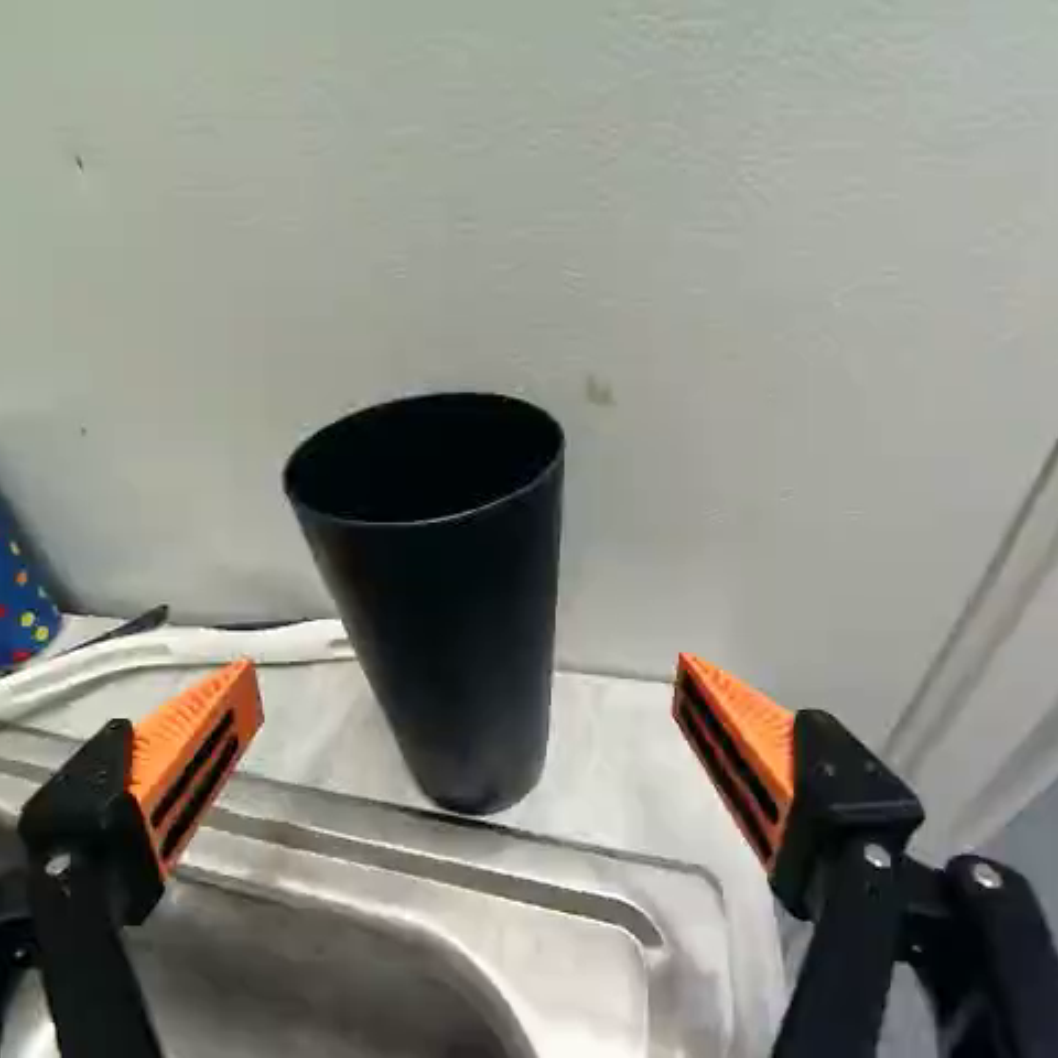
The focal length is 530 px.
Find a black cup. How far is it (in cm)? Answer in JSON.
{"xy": [428, 497], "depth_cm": 21.3}
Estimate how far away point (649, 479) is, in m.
0.221
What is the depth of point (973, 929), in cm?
9.1
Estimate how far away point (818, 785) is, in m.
0.111
